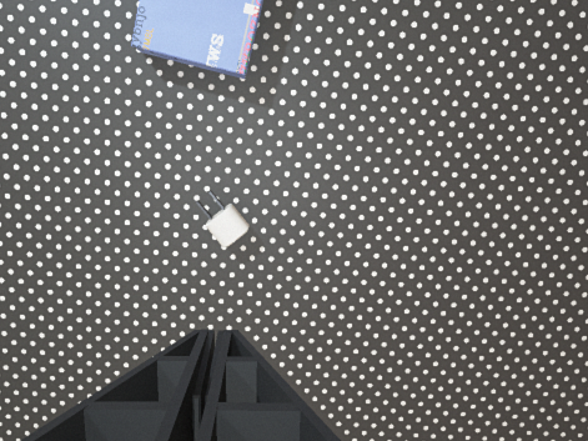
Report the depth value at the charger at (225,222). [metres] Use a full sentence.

The picture puts the charger at (225,222) at a depth of 0.314 m.

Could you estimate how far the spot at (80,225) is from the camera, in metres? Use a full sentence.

From the lens, the spot at (80,225) is about 0.324 m away.

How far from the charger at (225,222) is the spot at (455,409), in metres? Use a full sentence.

The real-world distance between the spot at (455,409) and the charger at (225,222) is approximately 0.268 m.

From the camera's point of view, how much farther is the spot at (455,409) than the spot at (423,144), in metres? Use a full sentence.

The spot at (455,409) is more remote from the camera than the spot at (423,144) by 0.057 m.

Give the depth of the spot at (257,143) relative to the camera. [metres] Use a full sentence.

The spot at (257,143) appears at a camera distance of 0.323 m.

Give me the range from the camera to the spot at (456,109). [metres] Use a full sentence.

The distance between the camera and the spot at (456,109) comes out to 0.332 m.

